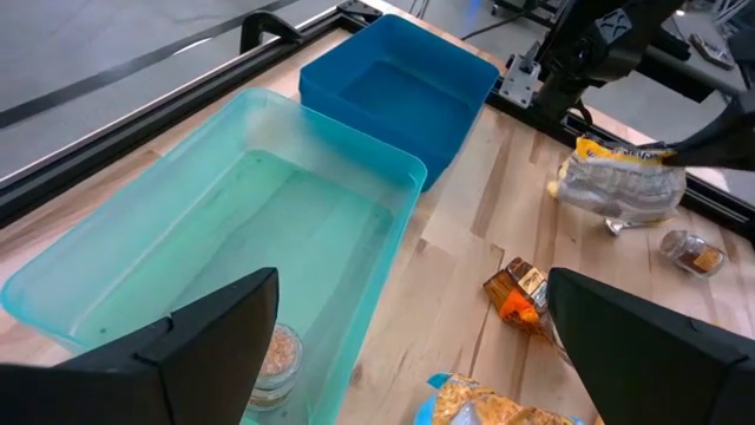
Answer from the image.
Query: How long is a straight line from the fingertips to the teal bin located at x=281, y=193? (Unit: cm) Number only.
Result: 28.6
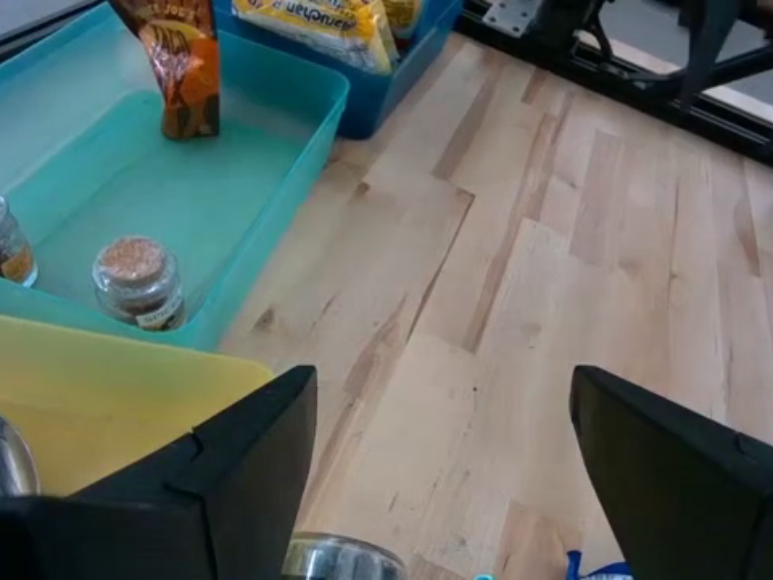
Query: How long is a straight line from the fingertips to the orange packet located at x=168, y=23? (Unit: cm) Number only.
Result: 35.4
